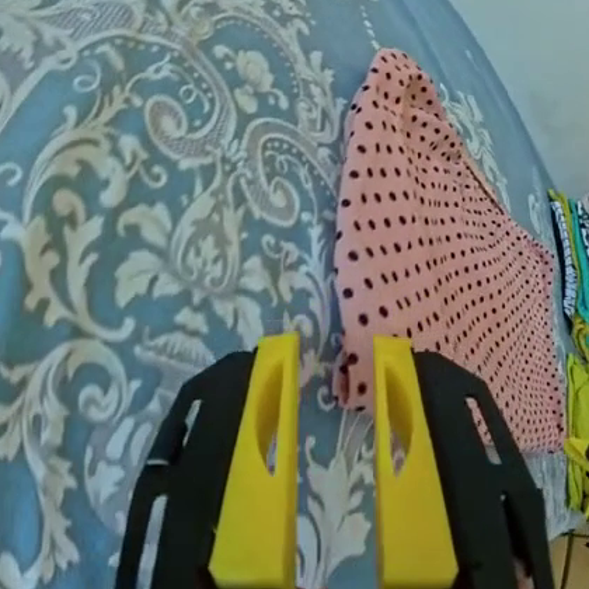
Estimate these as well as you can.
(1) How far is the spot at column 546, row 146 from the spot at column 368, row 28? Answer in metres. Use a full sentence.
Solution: Between the spot at column 546, row 146 and the spot at column 368, row 28, the distance is 0.82 m.
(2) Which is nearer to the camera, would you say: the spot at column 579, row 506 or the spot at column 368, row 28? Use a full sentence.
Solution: When the spot at column 579, row 506 and the spot at column 368, row 28 are compared by distance to the camera, the closer is the spot at column 368, row 28.
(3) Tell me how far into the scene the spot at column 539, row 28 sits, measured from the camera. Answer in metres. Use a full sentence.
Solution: In this image, the depth of the spot at column 539, row 28 is roughly 0.63 m.
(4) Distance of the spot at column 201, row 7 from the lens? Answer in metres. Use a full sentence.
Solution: Measured from the camera, the spot at column 201, row 7 is 0.21 m away.
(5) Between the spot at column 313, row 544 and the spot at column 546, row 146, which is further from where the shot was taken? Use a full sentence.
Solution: Comparing the spot at column 546, row 146 with the spot at column 313, row 544, the object at greater depth is the spot at column 546, row 146.
